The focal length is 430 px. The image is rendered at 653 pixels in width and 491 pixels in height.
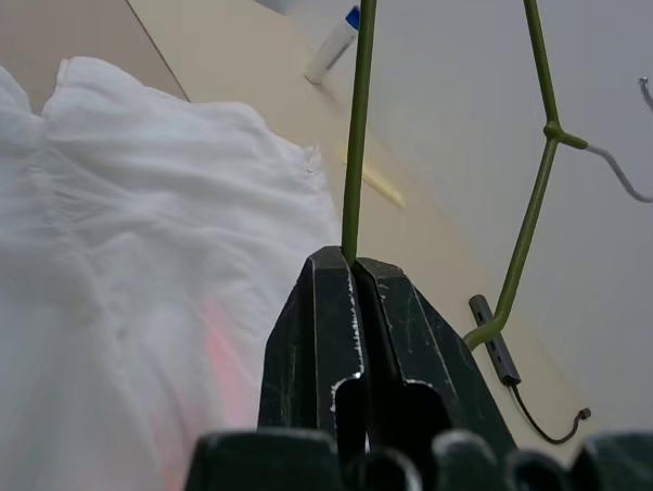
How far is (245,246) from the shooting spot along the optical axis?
0.328 metres

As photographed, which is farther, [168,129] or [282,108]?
[282,108]

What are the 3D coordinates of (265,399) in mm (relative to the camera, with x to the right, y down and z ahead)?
(-9, 22, 60)

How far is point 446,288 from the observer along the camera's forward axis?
1.765ft

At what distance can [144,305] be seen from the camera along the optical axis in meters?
0.233

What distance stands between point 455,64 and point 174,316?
0.590 m

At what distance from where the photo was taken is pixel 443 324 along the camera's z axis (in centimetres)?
7.0

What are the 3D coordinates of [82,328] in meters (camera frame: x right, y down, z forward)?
(-0.118, 0.040, 0.202)

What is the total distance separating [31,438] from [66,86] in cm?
25.8

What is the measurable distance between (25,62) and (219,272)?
0.215 m

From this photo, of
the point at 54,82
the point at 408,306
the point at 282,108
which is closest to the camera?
the point at 408,306

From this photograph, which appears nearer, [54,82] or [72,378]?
[72,378]

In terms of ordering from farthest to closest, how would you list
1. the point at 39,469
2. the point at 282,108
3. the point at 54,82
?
1. the point at 282,108
2. the point at 54,82
3. the point at 39,469

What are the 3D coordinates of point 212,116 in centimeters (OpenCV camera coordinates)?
(-10.7, -12.0, 39.2)

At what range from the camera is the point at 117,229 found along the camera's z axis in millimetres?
252

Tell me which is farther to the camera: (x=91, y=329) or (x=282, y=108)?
(x=282, y=108)

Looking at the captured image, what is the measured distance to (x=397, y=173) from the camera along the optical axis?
2.272ft

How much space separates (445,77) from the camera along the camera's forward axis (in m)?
0.661

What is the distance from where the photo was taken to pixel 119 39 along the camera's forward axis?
41.7 centimetres

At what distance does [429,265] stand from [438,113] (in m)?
0.268

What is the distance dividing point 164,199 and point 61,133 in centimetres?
7.6

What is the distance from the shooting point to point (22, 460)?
6.18 inches
